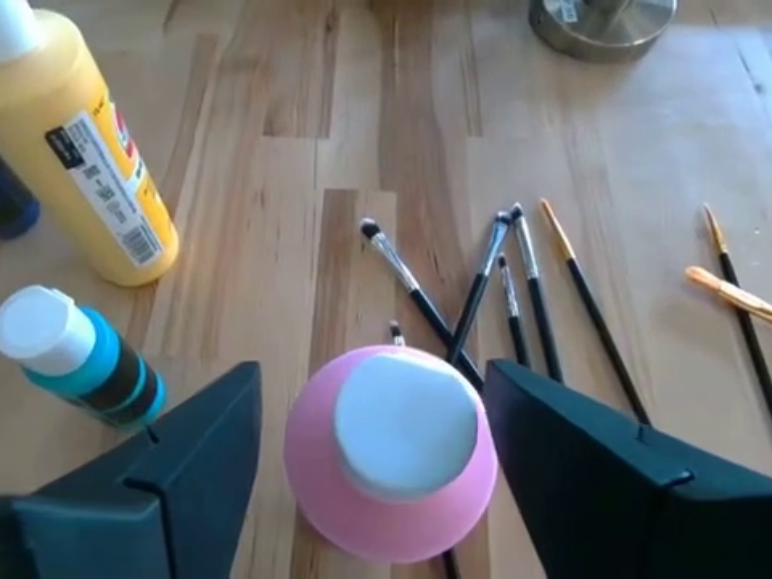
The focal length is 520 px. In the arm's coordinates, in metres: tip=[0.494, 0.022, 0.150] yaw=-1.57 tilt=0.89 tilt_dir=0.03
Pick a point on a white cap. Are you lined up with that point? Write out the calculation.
White cap: at (42, 330)
Where the gripper would land if lowered vertically: (384, 377)
Gap right in the image ≈ -0.110 m
Gap up in the image ≈ 0.035 m
Image right, in the arm's axes = (cos(yaw), sin(yaw)) = (cos(-1.57), sin(-1.57)) = (0.001, -1.000)
Image up, in the arm's axes = (-sin(yaw), cos(yaw)) = (1.000, 0.001)
Move = gap right × image right + gap up × image up = -0.110 × (0.001, -1.000) + 0.035 × (1.000, 0.001) = (0.035, 0.110) m
New position = tip + move = (0.494, 0.022) + (0.035, 0.110) = (0.529, 0.132) m
Length of the move = √(0.035² + 0.110²) = 0.115 m
Lined up (within 0.02 m)? 0.115 ≥ 0.02, so no
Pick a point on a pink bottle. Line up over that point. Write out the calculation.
Pink bottle: at (390, 447)
Where the gripper would land if lowered vertically: (384, 377)
Gap right in the image ≈ 0.000 m
Gap up in the image ≈ -0.017 m
Image right, in the arm's axes = (cos(yaw), sin(yaw)) = (cos(-1.57), sin(-1.57)) = (0.001, -1.000)
Image up, in the arm's axes = (-sin(yaw), cos(yaw)) = (1.000, 0.001)
Move = gap right × image right + gap up × image up = 0.000 × (0.001, -1.000) + (-0.017) × (1.000, 0.001) = (-0.017, 0.000) m
New position = tip + move = (0.494, 0.022) + (-0.017, 0.000) = (0.477, 0.022) m
Length of the move = √((-0.017)² + 0.000²) = 0.017 m
Lined up to begin with (within 0.02 m)? 0.017 < 0.02, so yes
